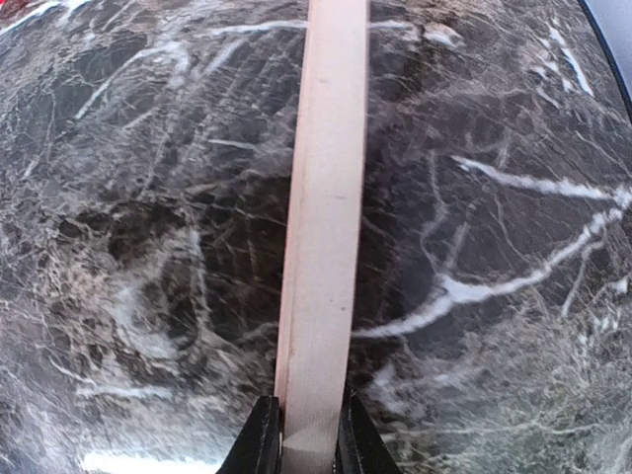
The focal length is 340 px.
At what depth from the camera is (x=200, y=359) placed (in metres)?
0.109

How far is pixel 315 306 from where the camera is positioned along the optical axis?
82mm

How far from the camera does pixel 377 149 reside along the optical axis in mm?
112

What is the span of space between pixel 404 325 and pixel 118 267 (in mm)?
104

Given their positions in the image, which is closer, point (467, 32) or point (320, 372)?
point (320, 372)

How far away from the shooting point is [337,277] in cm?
8.3

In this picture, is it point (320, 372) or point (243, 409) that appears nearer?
point (320, 372)

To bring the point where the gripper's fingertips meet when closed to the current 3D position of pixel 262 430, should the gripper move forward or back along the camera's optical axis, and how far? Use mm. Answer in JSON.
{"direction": "back", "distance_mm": 21}

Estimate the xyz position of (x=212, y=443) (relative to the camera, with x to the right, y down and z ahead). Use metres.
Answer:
(-0.035, 0.076, 0.107)

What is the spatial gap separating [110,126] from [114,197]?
1.19 inches

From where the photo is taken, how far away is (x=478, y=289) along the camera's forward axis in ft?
0.353

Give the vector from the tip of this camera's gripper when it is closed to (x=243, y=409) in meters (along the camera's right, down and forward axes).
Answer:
(-0.023, 0.008, 0.014)

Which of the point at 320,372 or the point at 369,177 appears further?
the point at 369,177

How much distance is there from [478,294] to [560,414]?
0.073 meters

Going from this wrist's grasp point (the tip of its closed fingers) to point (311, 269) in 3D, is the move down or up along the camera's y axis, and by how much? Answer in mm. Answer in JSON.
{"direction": "up", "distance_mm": 44}

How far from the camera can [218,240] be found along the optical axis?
0.367 ft

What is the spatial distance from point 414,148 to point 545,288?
7.4cm

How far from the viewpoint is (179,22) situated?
0.391ft

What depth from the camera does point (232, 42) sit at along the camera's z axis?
118 millimetres

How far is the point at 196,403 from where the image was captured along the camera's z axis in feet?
0.354

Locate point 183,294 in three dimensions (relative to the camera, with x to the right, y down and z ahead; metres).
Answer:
(-0.043, 0.020, 0.111)

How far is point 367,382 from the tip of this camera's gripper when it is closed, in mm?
24

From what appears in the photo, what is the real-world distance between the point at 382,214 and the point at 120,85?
118 mm

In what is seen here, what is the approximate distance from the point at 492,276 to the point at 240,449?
0.098 metres

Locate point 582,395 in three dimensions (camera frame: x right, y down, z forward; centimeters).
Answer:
(12.0, 6.9, 10.2)
